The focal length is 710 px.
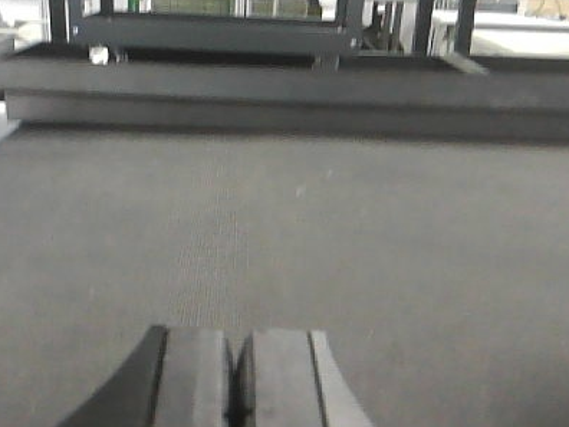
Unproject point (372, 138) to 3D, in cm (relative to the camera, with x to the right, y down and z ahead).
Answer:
(11.8, -10.1, 97.3)

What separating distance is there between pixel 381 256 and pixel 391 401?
0.658 feet

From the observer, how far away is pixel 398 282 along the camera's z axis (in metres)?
0.549

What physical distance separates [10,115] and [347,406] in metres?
0.966

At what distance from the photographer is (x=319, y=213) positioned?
0.688 metres

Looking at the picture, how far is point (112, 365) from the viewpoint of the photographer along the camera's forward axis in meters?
0.418

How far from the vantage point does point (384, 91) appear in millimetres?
997

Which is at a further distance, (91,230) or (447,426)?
(91,230)

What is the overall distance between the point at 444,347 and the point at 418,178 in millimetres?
372

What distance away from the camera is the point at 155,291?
512mm

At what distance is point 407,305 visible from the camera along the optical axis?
1.682ft

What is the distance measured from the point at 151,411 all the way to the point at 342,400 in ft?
0.089

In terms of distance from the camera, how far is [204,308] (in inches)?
19.41

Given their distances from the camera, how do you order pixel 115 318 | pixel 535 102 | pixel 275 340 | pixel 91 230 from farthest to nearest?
pixel 535 102 → pixel 91 230 → pixel 115 318 → pixel 275 340

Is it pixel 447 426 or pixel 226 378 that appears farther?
pixel 447 426

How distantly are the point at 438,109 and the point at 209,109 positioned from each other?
30.9 centimetres

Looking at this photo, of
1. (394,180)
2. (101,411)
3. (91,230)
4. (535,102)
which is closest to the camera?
(101,411)

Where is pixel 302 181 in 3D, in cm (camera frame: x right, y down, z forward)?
(1.9, -3.4, 77.7)

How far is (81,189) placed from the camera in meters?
0.717

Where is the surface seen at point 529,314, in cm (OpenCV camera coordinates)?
(17.0, 7.1, 51.4)

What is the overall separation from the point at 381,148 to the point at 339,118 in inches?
3.59

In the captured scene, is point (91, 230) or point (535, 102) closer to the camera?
point (91, 230)

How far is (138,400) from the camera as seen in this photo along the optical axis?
9.4 cm
